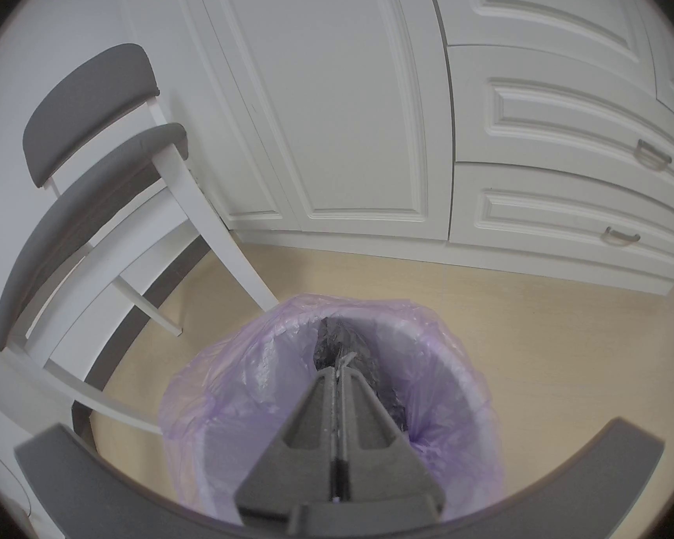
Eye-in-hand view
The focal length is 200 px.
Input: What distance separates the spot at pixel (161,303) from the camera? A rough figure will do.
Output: 0.71 metres
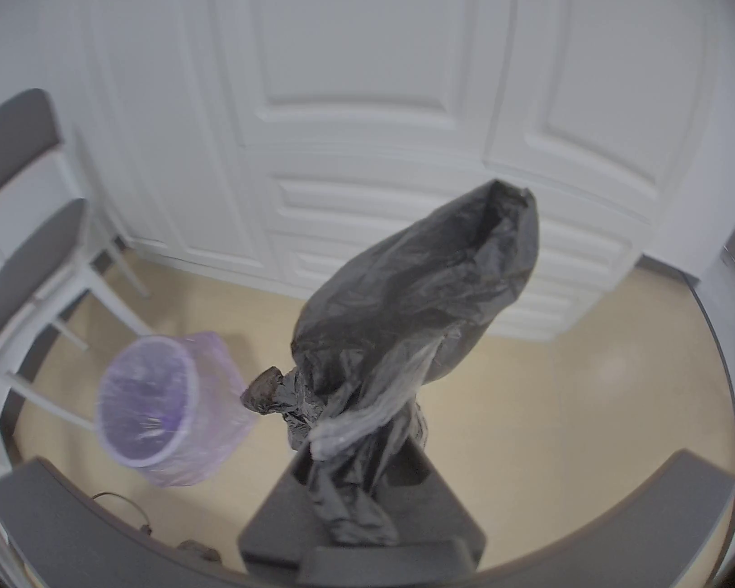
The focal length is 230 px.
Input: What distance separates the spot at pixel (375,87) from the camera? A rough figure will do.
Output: 0.24 metres
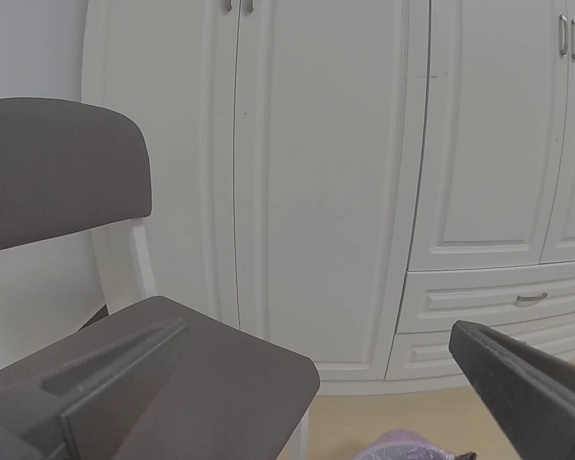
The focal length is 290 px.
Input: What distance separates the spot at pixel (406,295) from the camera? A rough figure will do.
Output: 0.67 metres
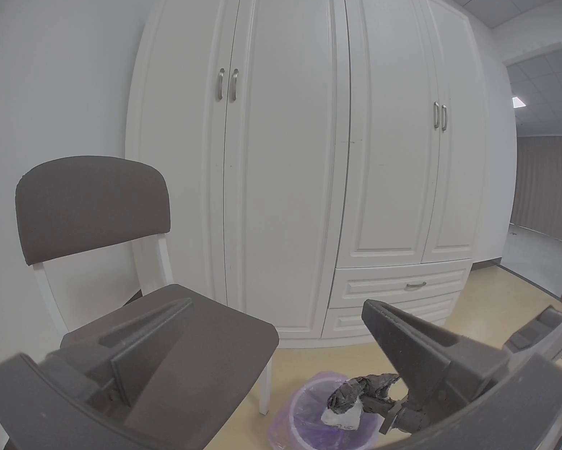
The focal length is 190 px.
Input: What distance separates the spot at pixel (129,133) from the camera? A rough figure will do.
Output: 0.51 metres
